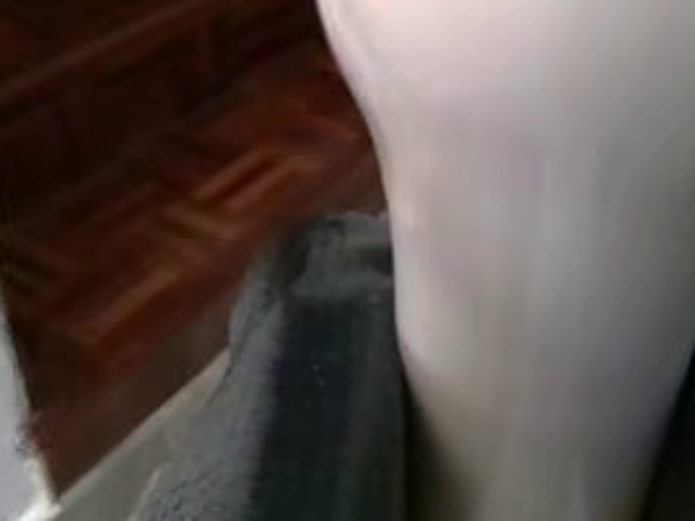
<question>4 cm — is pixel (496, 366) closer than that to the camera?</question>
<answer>no</answer>
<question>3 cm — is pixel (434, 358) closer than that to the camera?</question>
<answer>no</answer>
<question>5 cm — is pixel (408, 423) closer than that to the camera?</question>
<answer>no</answer>
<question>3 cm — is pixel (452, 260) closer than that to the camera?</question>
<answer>no</answer>
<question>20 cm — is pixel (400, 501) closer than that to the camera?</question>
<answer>yes</answer>
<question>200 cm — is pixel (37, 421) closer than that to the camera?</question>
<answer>yes</answer>
